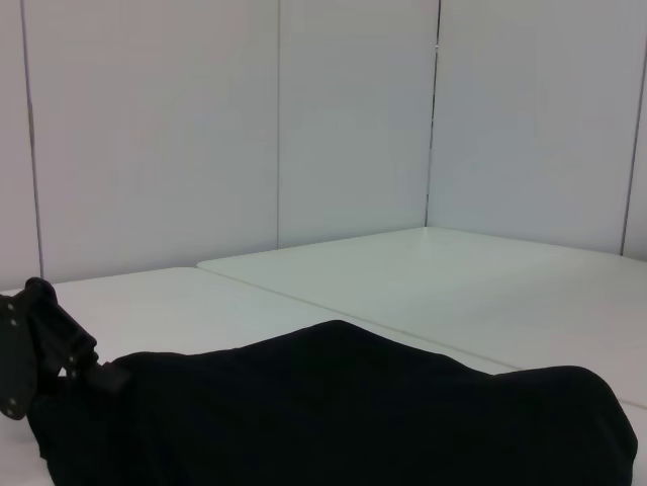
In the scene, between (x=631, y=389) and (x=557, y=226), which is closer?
(x=631, y=389)

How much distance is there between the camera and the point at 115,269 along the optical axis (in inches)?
34.68

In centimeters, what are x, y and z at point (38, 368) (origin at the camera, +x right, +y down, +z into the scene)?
(-19.2, 8.2, 40.9)

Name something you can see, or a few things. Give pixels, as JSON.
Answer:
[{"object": "black shirt", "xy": [334, 405]}]

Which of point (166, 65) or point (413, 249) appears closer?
point (166, 65)

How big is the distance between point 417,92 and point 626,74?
386mm

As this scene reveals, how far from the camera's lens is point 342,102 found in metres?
1.115

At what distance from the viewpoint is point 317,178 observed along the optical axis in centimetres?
111.3

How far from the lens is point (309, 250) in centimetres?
106.6

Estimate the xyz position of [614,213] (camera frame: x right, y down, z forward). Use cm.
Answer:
(49.2, -5.4, 107.2)

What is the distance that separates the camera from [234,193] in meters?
0.994

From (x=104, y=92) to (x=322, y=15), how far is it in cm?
40.9

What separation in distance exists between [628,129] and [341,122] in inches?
19.20

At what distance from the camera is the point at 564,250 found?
1.110 m

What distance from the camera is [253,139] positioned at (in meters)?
0.998

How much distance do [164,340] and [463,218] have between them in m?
0.825

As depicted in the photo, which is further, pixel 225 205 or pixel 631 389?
pixel 225 205

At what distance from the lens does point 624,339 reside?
62.8 cm
